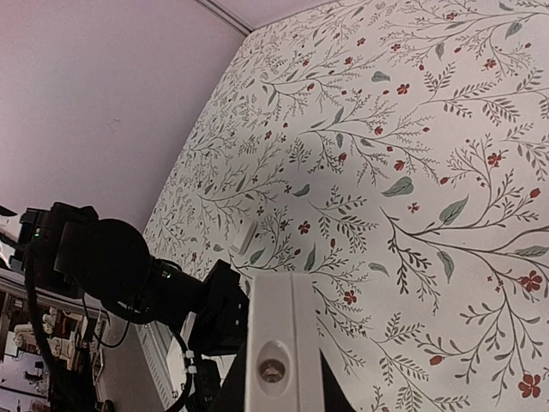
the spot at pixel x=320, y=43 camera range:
18 inches
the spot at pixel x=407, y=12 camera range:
13 inches
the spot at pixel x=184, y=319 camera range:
10 inches
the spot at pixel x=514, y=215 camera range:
7 inches
